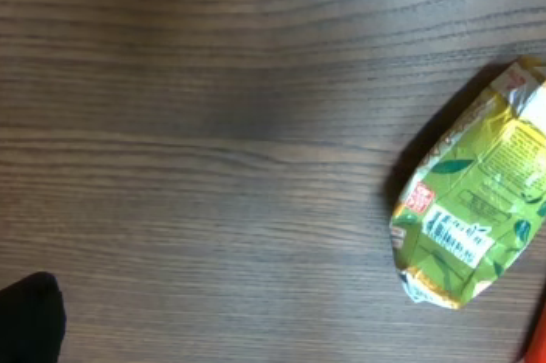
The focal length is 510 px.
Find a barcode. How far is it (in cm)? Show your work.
Location: (464, 239)
Edges: (432, 213), (484, 251)
Size in pixels = √((484 - 432)² + (251 - 213)²) = 64 px
Actual size ≈ 3.4 cm
Distance from the camera = focal length · actual size / size in pixels = 510 · 3.4 / 64 = 27.1 cm
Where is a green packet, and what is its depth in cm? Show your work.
Location: (495, 171)
Edges: (438, 143), (543, 217)
Size in pixels = √((543 - 438)² + (217 - 143)²) = 128 px
Actual size ≈ 6.4 cm
Distance from the camera = focal length · actual size / size in pixels = 510 · 6.4 / 128 = 25.5 cm
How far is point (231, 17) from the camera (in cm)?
26.5
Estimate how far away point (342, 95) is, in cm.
27.9
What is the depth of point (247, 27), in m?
0.267
